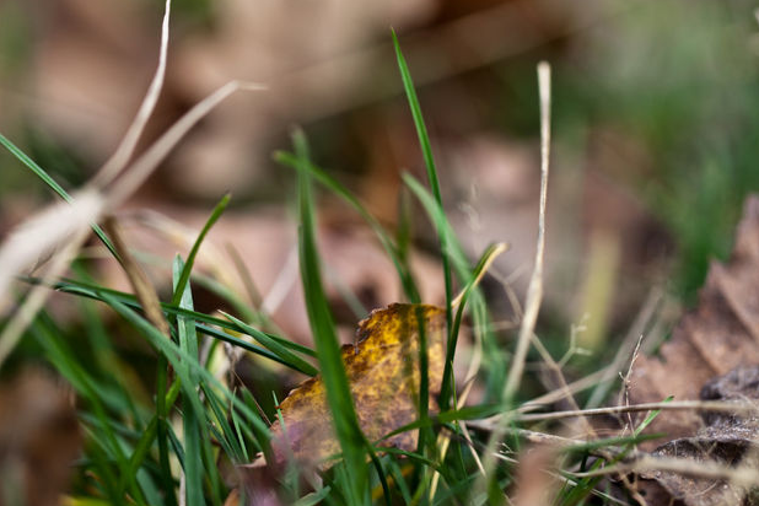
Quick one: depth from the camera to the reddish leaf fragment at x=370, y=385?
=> roughly 23.2 centimetres
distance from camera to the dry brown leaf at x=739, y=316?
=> roughly 25.6 centimetres
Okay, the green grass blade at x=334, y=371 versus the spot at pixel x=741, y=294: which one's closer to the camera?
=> the green grass blade at x=334, y=371
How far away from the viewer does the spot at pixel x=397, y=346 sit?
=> roughly 23.2 centimetres
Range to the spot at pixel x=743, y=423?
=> roughly 22.1 centimetres
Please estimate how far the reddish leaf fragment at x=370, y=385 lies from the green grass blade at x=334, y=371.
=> roughly 3.0 centimetres
